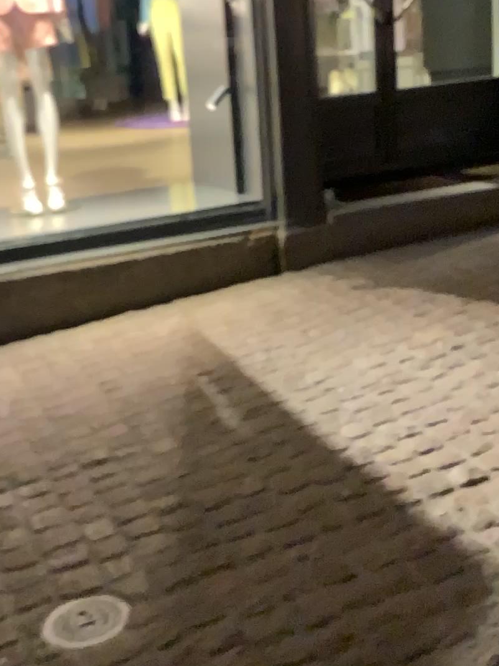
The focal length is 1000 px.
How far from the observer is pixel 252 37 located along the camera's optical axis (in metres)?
4.65

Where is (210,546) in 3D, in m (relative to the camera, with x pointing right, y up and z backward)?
(-0.10, -0.55, -2.64)

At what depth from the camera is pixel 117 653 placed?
225 cm

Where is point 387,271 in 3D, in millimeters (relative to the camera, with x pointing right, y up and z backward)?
(637, 286, -4628)

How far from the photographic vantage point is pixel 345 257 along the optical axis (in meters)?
4.99

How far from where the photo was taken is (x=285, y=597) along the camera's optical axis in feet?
7.79

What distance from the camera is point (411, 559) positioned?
2.45 metres

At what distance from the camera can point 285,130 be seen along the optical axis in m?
4.74

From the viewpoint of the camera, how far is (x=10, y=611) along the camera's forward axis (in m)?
2.46

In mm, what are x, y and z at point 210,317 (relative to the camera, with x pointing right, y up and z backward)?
(-169, 67, -4365)

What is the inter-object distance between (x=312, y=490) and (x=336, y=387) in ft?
2.32

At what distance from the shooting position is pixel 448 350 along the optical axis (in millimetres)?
3683

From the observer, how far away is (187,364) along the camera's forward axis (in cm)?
388
